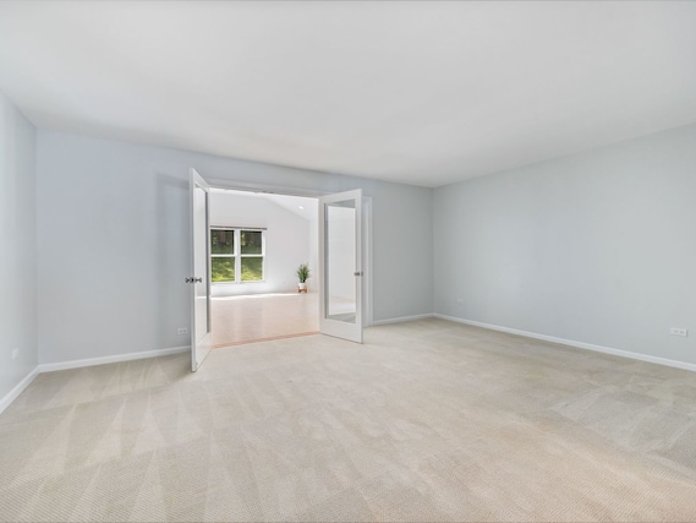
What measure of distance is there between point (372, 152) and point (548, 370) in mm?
3241

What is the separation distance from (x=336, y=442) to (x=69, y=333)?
131 inches

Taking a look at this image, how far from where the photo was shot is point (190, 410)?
254 cm

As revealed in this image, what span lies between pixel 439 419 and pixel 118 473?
207cm

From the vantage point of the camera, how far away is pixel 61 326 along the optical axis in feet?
11.4

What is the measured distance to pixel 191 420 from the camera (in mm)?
2388

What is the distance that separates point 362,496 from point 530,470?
981 mm

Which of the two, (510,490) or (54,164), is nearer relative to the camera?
(510,490)

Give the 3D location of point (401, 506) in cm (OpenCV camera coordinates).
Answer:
(26, 119, 158)

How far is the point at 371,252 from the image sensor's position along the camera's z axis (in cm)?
568

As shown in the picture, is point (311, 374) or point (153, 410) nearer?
point (153, 410)

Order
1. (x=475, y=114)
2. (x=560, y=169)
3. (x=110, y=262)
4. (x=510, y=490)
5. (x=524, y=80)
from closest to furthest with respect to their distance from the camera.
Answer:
1. (x=510, y=490)
2. (x=524, y=80)
3. (x=475, y=114)
4. (x=110, y=262)
5. (x=560, y=169)

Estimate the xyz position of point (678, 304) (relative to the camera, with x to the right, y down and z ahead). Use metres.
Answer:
(3.57, 0.46, 3.58)

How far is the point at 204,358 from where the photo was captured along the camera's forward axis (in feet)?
12.6

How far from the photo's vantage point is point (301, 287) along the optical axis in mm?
10880

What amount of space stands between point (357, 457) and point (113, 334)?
10.9 ft

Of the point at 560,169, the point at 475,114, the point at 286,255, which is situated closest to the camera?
the point at 475,114

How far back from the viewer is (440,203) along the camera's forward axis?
6.32 meters

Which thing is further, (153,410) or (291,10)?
(153,410)

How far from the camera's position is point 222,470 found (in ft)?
6.00

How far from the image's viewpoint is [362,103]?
2876 millimetres

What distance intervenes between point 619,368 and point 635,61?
2.99 m

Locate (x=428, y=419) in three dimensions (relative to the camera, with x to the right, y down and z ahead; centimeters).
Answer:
(60, 118, 243)
